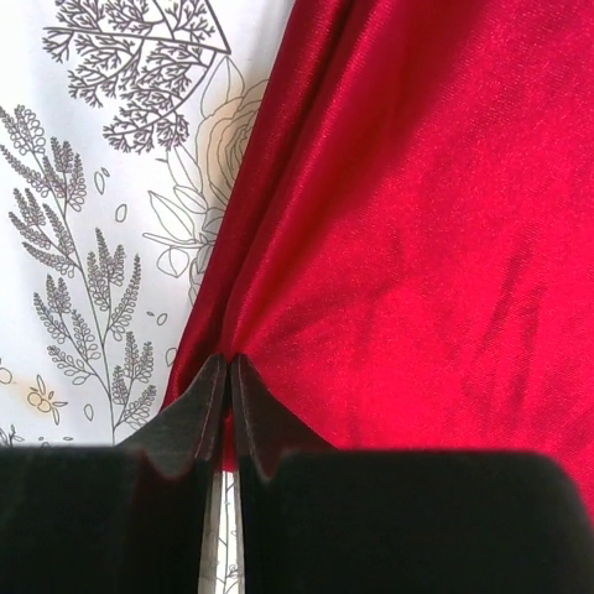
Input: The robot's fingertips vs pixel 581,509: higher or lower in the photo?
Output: higher
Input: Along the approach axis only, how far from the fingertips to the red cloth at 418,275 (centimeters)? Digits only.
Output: 1.5
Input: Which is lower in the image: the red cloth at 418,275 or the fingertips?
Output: the fingertips
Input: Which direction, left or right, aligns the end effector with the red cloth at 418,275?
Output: right
